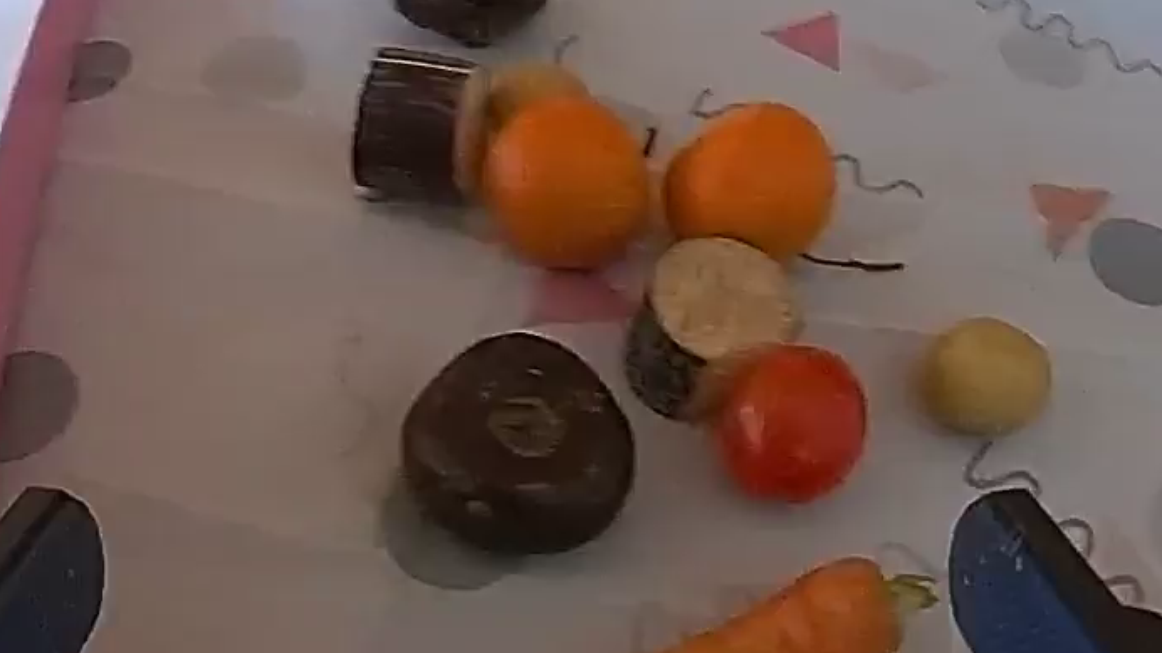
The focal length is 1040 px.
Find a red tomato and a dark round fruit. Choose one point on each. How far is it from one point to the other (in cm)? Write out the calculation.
Red tomato: pixel (783, 428), depth ≈ 18.9 cm
Dark round fruit: pixel (512, 444), depth ≈ 18.7 cm
Difference in the image plane ≈ 5.2 cm
Depth difference = 18.9 - 18.7 = 0.2 cm
Distance = √(difference in the image plane² + depth difference²) = √(5.2² + 0.2²) = 5.2 cm
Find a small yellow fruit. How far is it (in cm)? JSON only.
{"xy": [979, 376], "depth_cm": 19.9}
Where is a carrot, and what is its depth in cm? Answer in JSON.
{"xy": [830, 626], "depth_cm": 16.2}
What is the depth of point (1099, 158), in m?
0.269
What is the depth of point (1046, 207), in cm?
25.6
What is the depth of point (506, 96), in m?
0.254
